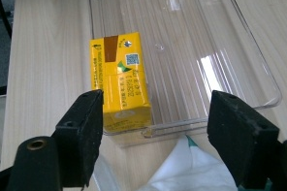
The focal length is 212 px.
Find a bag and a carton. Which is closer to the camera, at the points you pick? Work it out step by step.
Bag: pixel (182, 180), depth ≈ 18.4 cm
Carton: pixel (121, 81), depth ≈ 14.9 cm
Compare the depths: 14.9 < 18.4
Closer to the camera: carton
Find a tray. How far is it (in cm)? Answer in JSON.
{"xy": [244, 51], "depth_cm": 28.2}
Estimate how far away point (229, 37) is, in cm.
29.3
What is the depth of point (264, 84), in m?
0.260
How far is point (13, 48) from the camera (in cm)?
31.4
